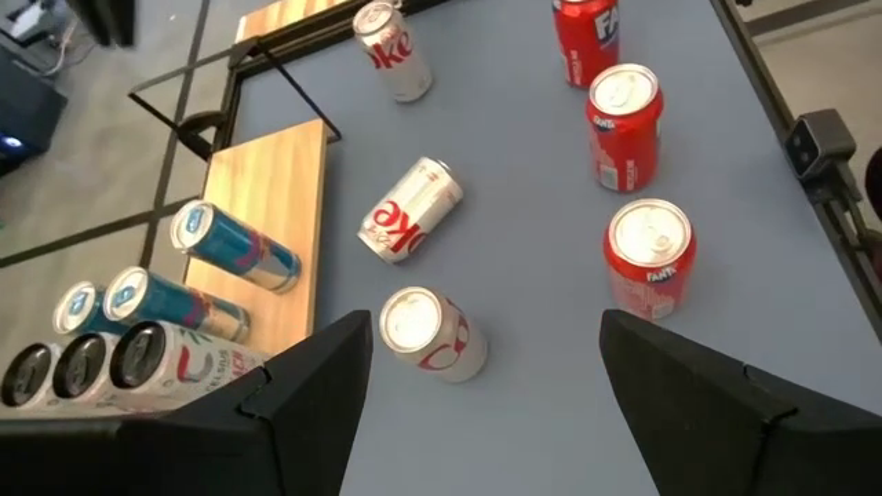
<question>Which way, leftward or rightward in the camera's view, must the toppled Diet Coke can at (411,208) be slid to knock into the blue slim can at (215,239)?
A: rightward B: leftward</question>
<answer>B</answer>
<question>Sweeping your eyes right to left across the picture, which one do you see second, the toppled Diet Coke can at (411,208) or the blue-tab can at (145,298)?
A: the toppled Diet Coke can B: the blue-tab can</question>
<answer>B</answer>
